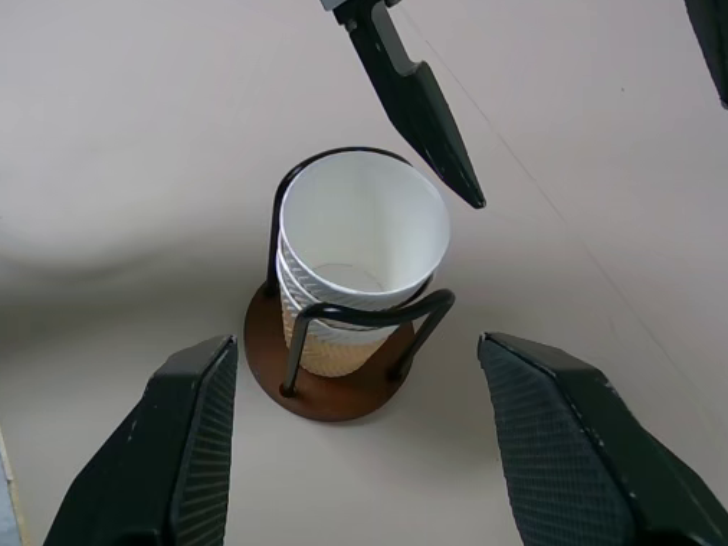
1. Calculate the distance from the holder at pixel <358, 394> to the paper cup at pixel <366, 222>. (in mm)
103 mm
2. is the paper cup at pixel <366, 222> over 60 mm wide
yes
